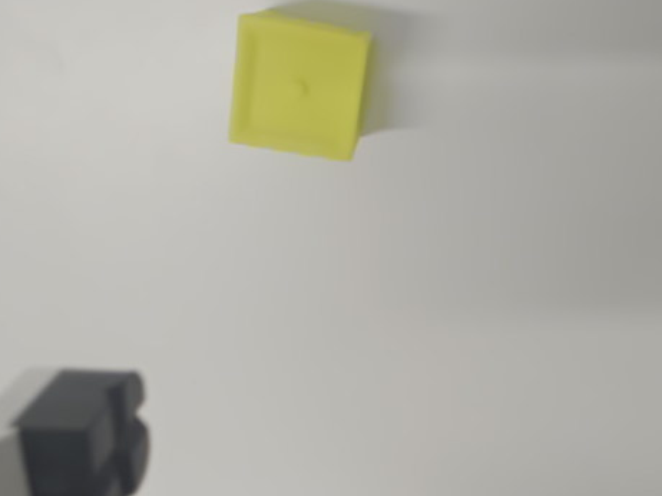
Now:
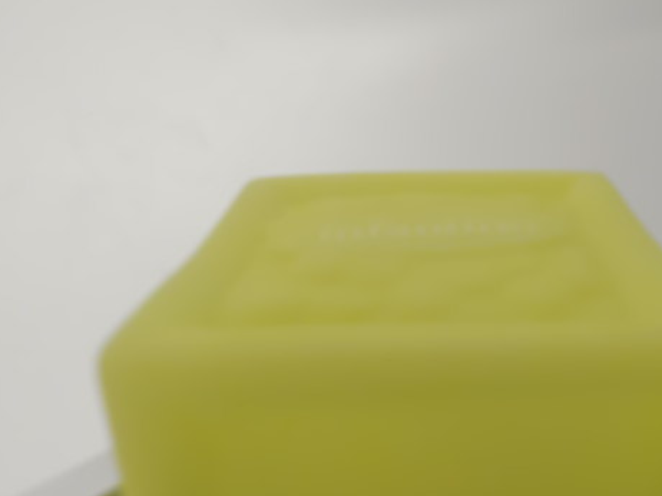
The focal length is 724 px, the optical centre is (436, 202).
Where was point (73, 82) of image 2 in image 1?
out of view
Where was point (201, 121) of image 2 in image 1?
[63, 47]
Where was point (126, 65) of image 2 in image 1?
out of view
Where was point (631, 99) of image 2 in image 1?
[492, 112]
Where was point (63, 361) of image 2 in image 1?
out of view
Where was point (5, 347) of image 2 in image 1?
out of view
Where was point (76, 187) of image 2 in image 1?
out of view
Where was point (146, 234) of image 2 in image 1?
out of view
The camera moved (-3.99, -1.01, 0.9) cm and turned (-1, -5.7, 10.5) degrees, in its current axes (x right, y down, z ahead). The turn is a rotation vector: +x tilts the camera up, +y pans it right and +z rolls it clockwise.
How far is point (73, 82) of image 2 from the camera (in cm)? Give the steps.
In image 1: out of view, so can't triangulate
Depth by eye ≈ 35.3 cm
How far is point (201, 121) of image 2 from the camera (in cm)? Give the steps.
In image 1: (63, 47)
Lens distortion: small
Without the rotation = (63, 47) rotated by (1, 5.7, -10.5) degrees = (127, 102)
Parallax in x = 127 − 201 = -74 px
Pixels from centre = 127 − 436 = -309 px
Depth = (focal length × move right − pixels from centre × move ahead) / parallax = (724 × (-3.99) − (-309) × 0.9) / (-74) = (-2888.76 − (-278.1)) / (-74) = -2610.66 / (-74) = 35.3 cm
